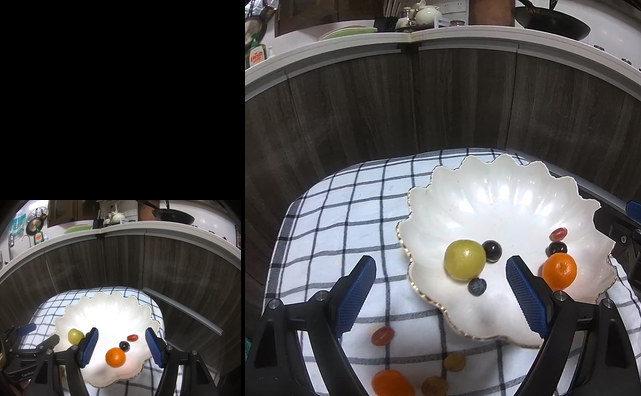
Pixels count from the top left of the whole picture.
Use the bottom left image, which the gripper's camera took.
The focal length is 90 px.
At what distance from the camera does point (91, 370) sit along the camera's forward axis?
16.9 centimetres

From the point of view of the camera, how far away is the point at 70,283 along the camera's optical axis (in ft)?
1.928

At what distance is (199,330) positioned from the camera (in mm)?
366

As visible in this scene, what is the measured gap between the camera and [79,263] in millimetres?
567

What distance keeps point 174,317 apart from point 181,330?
107 mm

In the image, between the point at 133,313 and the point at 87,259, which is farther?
the point at 87,259

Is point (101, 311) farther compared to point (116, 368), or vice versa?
point (101, 311)

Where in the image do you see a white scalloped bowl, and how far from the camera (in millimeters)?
(111,311), 313 millimeters

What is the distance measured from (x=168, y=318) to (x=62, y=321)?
0.545 m

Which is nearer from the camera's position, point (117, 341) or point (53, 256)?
point (117, 341)

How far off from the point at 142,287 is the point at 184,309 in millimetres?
292

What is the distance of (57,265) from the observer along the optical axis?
0.457 metres

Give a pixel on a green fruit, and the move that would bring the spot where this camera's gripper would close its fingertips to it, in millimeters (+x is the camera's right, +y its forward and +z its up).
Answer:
(75, 336), offset (-120, 76, -46)

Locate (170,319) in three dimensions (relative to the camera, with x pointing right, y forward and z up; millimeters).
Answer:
(297, 508, -95)

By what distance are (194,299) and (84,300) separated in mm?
477

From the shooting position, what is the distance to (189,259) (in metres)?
0.279

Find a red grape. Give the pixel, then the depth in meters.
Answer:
[132, 337], 0.228 meters

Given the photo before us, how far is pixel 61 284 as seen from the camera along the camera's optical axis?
0.542 m

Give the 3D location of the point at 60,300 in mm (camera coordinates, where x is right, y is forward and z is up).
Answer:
(-318, 401, 18)

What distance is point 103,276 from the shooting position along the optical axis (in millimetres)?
779
